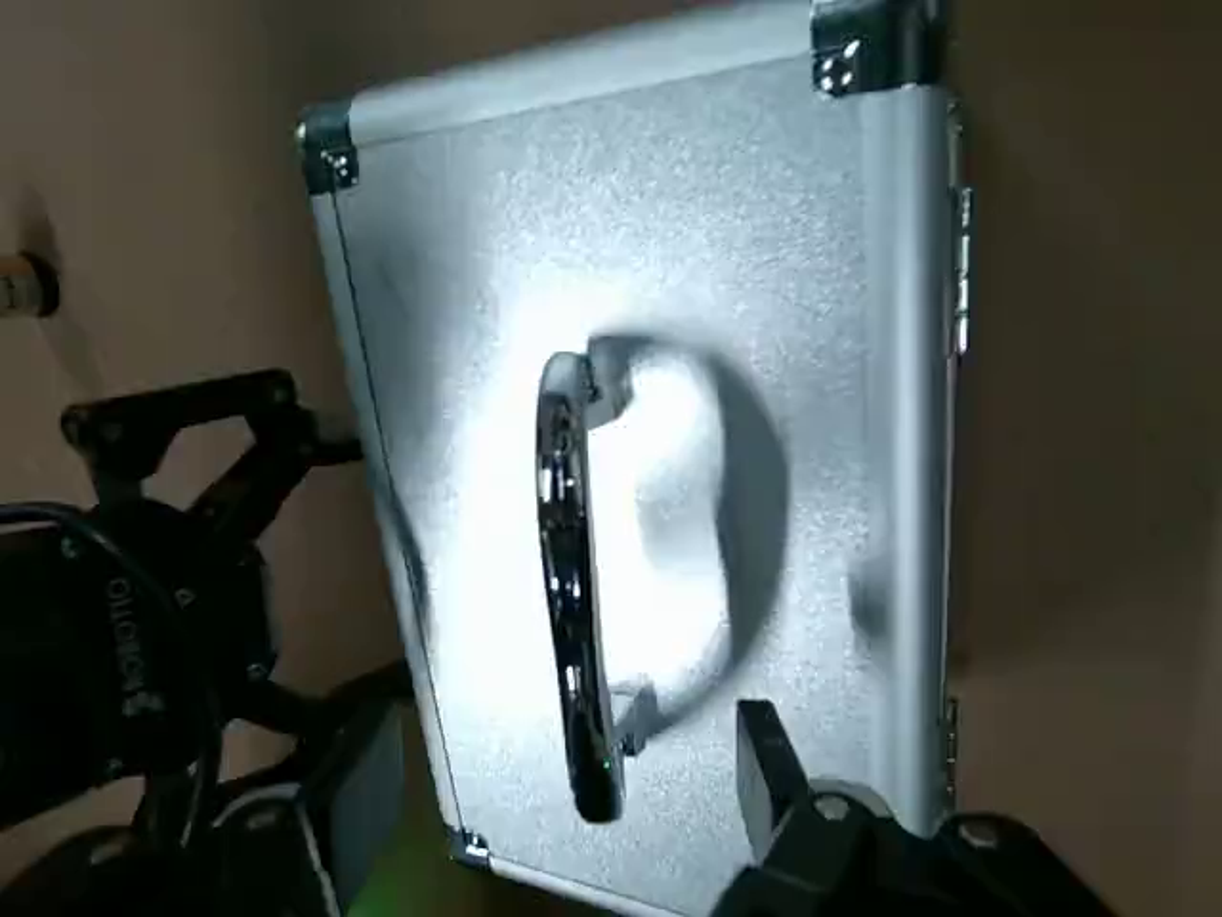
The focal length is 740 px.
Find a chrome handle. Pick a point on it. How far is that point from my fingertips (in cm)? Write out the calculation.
Where the fingertips would meet: pixel (573, 721), depth ≈ 15.6 cm
Chrome handle: pixel (569, 595), depth ≈ 14.9 cm
Ahead = object depth - fingertip depth = 14.9 - 15.6 = -0.7 cm
Right of the fingertips ≈ 0.0 cm
Down from the fingertips ≈ -2.8 cm
Straight-line distance = sqrt(ahead^2 + right^2 + down^2) = sqrt((-0.7)^2 + 0.0^2 + (-2.8)^2) = 2.9 cm
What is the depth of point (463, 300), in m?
0.186
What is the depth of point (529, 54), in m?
0.162
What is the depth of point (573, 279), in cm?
17.3
